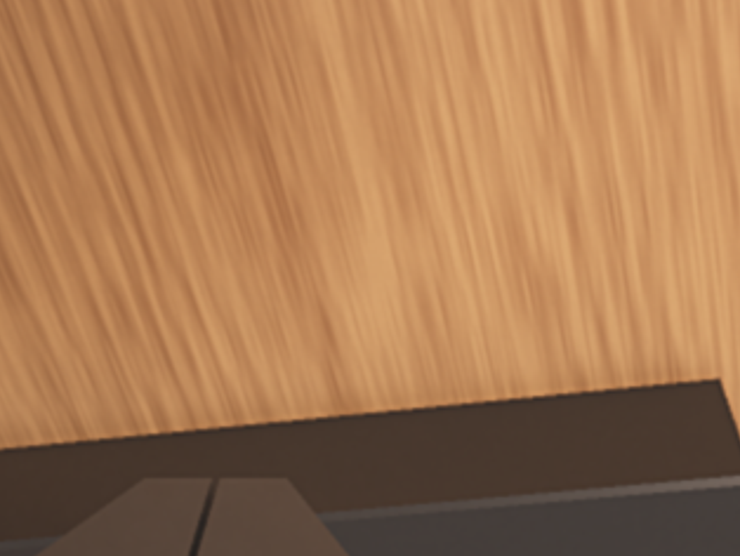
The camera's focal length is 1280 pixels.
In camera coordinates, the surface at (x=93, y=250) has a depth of 6.6 in.
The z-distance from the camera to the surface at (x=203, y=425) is 7.1 in.
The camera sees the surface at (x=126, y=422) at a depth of 7.1 in.
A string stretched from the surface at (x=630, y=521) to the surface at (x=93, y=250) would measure 3.0 in.
